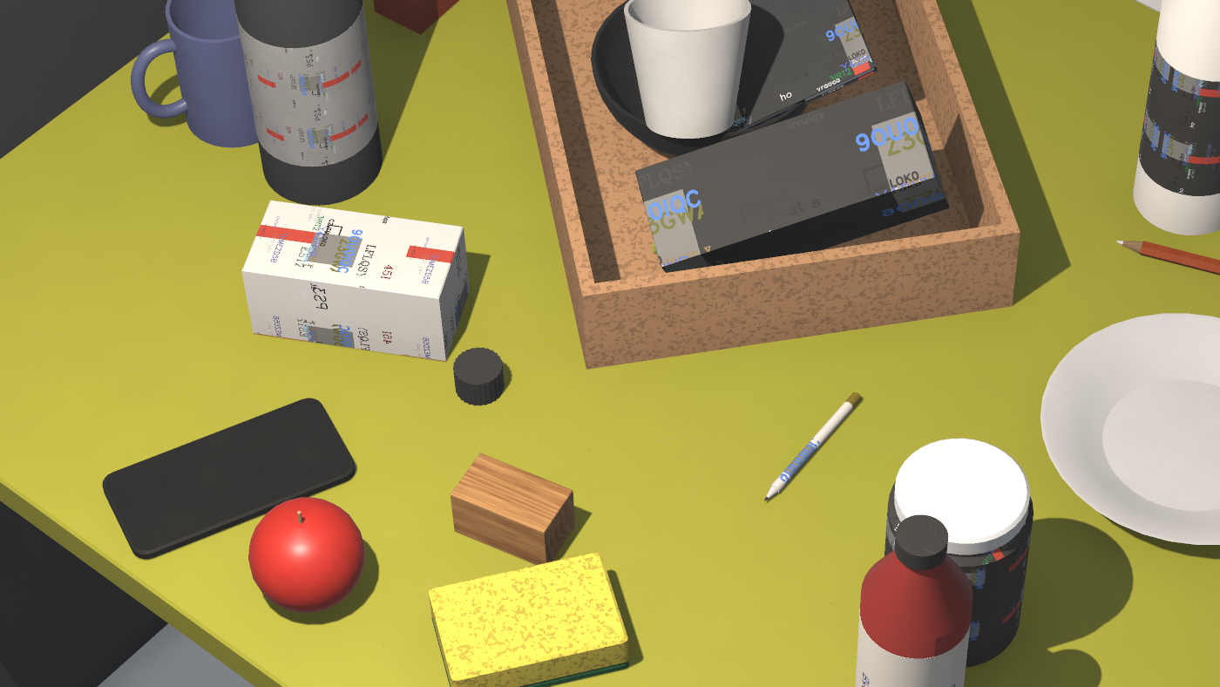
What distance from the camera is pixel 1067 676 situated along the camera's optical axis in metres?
1.809

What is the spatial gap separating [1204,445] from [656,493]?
365mm

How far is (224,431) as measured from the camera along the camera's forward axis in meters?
1.950

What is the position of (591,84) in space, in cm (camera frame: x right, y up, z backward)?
(-1.4, 19.4, -216.9)

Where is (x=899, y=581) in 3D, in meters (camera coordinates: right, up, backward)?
(0.167, -0.137, -1.665)

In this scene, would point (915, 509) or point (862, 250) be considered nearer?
point (915, 509)

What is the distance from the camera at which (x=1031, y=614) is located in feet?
6.042

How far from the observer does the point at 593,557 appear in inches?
72.54

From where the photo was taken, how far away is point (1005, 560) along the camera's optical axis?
1.736 metres

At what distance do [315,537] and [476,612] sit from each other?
11.1cm

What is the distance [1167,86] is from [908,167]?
0.623 feet

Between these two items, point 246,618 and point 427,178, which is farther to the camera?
point 427,178

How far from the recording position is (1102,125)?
2129 mm

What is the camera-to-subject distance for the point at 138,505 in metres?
1.911

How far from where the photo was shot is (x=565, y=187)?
1.999 metres

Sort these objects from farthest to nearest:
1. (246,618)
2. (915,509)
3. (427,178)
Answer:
(427,178)
(246,618)
(915,509)

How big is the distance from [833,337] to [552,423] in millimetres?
206

